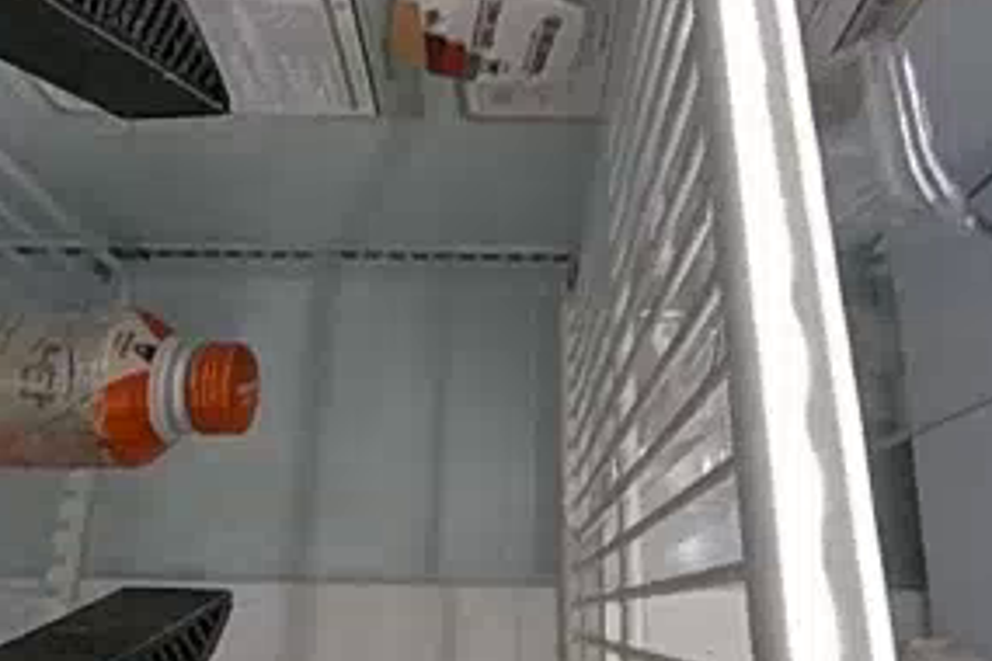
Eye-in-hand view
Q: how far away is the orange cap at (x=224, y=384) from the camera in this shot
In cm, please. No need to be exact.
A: 29 cm
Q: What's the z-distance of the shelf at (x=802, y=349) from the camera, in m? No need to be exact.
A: 0.10 m
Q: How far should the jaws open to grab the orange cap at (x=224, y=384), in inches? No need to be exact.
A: 1 in
